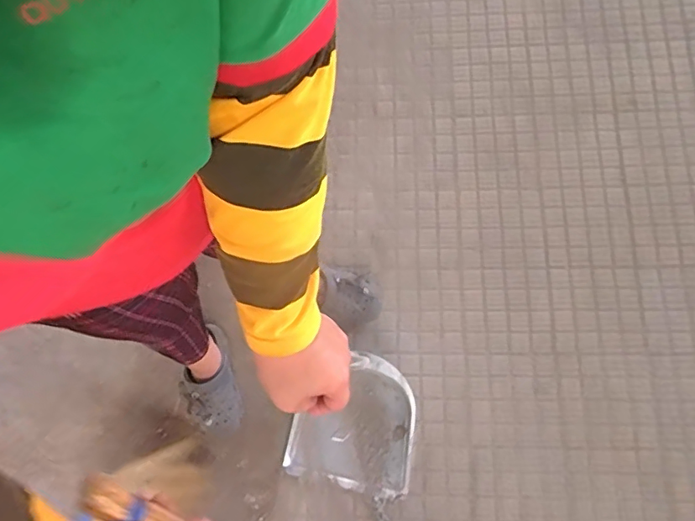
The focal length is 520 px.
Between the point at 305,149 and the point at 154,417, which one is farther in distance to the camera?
the point at 154,417

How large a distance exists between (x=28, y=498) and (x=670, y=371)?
130.5 cm

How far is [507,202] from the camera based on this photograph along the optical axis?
1339mm

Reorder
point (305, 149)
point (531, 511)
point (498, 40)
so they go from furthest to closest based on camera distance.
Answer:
point (498, 40) > point (531, 511) > point (305, 149)

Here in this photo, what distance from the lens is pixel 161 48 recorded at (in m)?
0.198

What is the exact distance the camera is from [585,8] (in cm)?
148.4

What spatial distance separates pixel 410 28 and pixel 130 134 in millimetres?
1421

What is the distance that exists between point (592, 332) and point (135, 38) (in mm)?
1288

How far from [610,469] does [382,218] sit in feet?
2.578

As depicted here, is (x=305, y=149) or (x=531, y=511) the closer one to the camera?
(x=305, y=149)

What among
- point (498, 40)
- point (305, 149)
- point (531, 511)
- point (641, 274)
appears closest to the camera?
point (305, 149)

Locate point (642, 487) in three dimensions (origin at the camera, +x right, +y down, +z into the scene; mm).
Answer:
(663, 511, 1172)

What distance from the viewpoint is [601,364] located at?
1236 millimetres

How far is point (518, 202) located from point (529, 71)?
39.9 cm

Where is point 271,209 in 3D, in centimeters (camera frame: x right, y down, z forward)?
(-5.0, -3.4, 34.6)

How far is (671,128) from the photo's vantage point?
1.401 metres

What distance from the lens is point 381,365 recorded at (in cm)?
114.1

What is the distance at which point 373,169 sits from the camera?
4.495 feet

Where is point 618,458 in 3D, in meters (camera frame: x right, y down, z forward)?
(0.612, 0.447, 1.178)

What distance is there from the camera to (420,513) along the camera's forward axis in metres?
1.164

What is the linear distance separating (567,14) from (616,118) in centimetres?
34.1

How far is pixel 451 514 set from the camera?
1.164m

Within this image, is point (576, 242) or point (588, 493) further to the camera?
point (576, 242)
